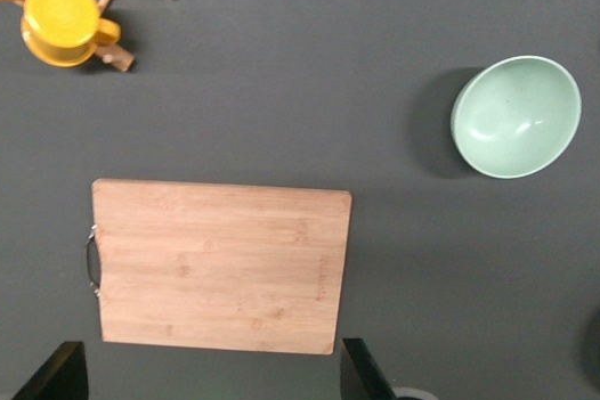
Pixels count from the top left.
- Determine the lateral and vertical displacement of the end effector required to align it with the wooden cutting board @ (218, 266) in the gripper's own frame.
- Move the gripper 0.024 meters left and 0.062 meters down.
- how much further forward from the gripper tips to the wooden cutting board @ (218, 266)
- About 0.427 meters, forward only.
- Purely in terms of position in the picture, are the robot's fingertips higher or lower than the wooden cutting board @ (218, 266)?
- The robot's fingertips are lower in the picture.
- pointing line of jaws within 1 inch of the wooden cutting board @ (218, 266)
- No.
